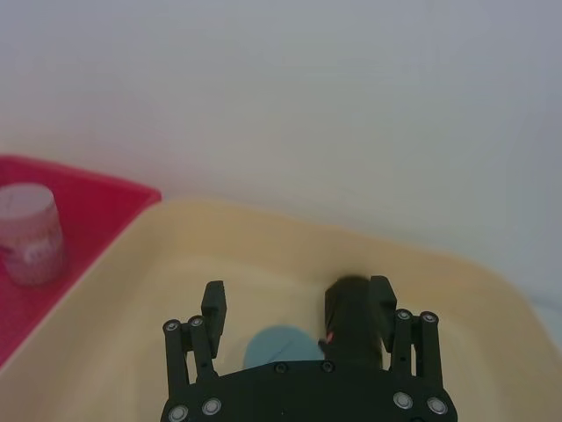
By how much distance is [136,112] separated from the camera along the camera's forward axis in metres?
0.368

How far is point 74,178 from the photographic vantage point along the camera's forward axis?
1.087 ft

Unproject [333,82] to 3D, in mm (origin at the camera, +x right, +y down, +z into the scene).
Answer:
(46, -117, 312)

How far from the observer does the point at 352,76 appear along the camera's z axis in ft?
1.001

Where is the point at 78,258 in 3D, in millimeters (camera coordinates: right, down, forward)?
(-183, 43, 307)

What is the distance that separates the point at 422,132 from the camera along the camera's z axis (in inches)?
12.56

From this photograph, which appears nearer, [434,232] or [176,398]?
[176,398]

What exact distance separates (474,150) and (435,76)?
0.080 meters

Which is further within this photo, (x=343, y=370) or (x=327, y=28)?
(x=327, y=28)

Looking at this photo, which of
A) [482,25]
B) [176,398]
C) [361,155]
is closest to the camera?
[176,398]

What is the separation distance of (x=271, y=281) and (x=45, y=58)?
324 mm

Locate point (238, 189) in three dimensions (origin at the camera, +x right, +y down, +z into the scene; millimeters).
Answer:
(-50, -24, 389)

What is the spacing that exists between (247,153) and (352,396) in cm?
29.6

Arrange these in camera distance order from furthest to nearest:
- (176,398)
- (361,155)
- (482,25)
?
(361,155) > (482,25) > (176,398)

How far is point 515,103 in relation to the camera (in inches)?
11.24

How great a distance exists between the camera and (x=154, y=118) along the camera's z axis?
368 mm

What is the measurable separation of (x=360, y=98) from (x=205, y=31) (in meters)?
0.153

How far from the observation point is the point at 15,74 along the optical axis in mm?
366

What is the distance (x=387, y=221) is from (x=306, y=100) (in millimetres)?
152

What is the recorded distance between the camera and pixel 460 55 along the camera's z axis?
275 millimetres

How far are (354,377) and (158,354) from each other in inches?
7.44

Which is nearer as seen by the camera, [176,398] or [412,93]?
[176,398]

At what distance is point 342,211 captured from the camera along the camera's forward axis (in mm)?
374
